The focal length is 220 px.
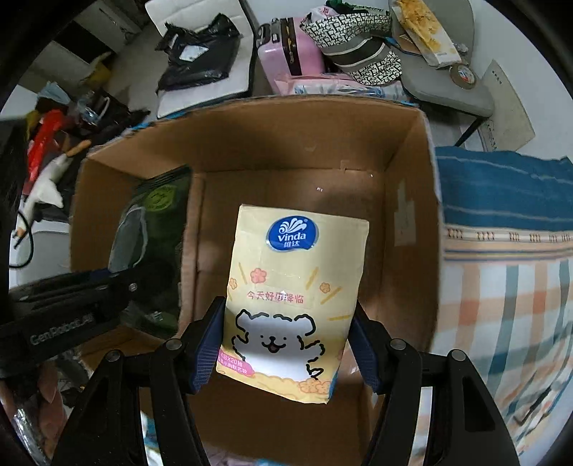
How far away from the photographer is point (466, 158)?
0.550ft

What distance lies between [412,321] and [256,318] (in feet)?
0.28

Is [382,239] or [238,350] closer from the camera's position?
[238,350]

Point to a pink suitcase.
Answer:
[290,47]

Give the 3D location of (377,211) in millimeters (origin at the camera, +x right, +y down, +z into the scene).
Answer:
(82, -28, 184)

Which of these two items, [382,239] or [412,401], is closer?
[412,401]

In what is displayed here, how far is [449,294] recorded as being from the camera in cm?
16.2

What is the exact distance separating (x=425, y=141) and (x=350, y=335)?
4.24 inches

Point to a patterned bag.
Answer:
(357,47)

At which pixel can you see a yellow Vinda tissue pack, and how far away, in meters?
[297, 286], 0.092 meters

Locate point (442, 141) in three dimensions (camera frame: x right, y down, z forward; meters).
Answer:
(0.170, -0.108, 0.176)

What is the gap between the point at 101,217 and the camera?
20.1 cm

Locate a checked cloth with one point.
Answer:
[501, 304]

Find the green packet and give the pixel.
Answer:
(150, 237)

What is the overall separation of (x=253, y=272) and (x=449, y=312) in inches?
7.45

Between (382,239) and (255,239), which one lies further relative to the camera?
(382,239)

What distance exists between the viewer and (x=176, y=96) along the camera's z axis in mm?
610

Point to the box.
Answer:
[304,151]

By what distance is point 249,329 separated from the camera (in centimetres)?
9.6

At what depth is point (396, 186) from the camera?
0.15 meters

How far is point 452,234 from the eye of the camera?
0.17 meters

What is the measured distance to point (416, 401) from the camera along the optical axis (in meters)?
0.04

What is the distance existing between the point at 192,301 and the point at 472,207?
0.31m
